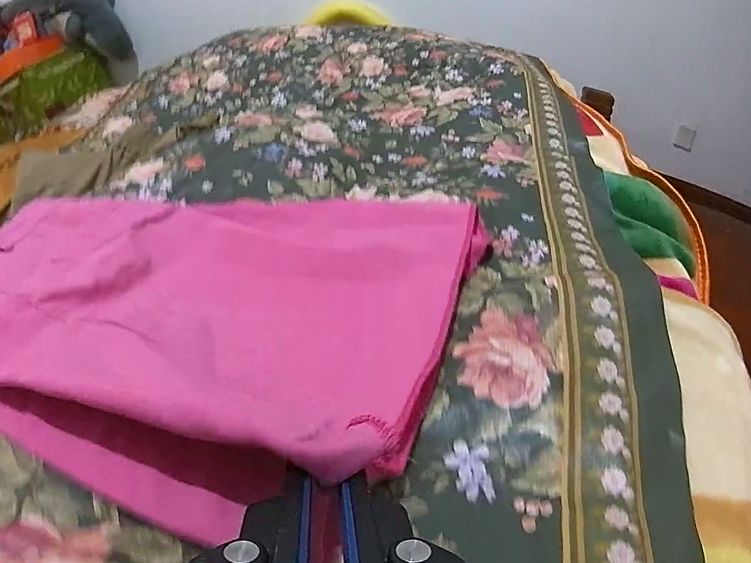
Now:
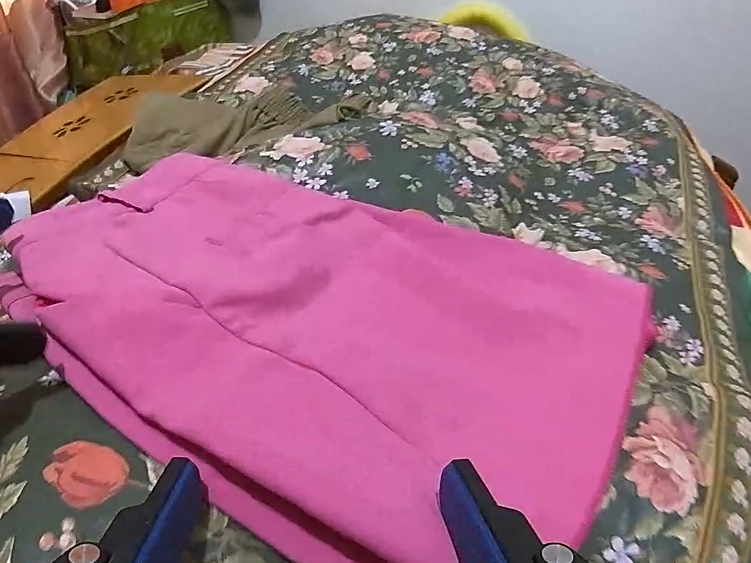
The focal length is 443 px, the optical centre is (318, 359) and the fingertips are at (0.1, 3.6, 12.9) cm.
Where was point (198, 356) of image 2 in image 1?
[26, 338]
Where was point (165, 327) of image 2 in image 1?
[4, 324]
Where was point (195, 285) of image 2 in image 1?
[31, 291]
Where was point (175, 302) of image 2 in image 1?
[14, 306]
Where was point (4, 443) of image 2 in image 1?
out of view
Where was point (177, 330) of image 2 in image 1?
[12, 324]
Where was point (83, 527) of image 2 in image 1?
out of view
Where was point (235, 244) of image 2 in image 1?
[72, 257]
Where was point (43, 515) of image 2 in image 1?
out of view
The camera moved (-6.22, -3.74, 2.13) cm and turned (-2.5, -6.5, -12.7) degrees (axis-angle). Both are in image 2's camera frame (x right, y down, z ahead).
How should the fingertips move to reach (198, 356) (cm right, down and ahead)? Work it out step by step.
Match in image 1: (26, 338)
Lens distortion: too large to triangulate
Depth ≈ 15.3 cm
Right of the camera ≈ -4.3 cm
Down from the camera ≈ -0.1 cm
From the fingertips = (right, down, depth) - fingertips = (-4.3, -0.1, 15.3) - (0.1, 3.6, 12.9) = (-4.4, -3.7, 2.4) cm
Would the fingertips close on that exact spot? no
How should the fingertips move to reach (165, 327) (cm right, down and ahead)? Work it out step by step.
Match in image 1: (4, 324)
Lens distortion: too large to triangulate
Depth ≈ 15.7 cm
Right of the camera ≈ -5.7 cm
Down from the camera ≈ -1.2 cm
From the fingertips = (right, down, depth) - fingertips = (-5.7, -1.2, 15.7) - (0.1, 3.6, 12.9) = (-5.8, -4.8, 2.8) cm
Would the fingertips close on that exact spot? no
